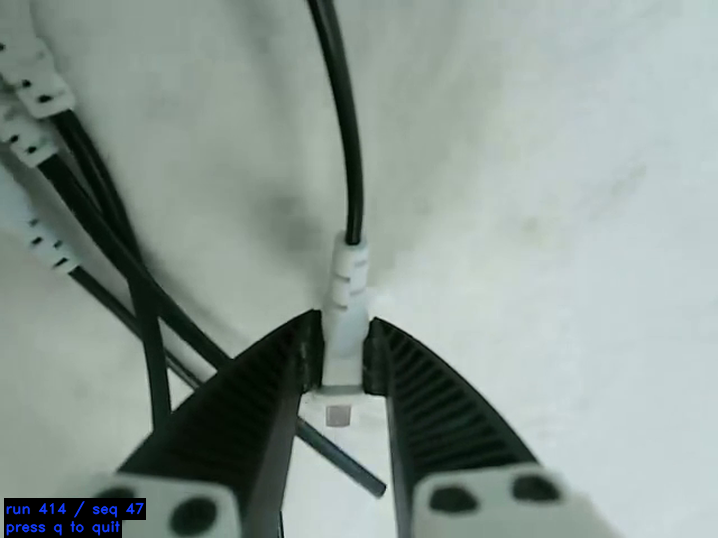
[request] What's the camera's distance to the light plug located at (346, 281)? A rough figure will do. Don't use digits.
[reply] twelve centimetres
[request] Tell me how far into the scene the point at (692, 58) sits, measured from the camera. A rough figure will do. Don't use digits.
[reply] ten centimetres
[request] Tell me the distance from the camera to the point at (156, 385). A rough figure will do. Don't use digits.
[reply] fourteen centimetres
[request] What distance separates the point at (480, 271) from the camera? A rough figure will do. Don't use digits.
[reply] thirteen centimetres
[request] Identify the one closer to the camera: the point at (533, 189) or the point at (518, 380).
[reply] the point at (533, 189)
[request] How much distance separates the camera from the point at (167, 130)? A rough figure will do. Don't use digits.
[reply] twelve centimetres
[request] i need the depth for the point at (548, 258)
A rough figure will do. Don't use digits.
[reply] thirteen centimetres
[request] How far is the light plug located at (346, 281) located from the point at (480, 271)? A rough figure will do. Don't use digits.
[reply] four centimetres
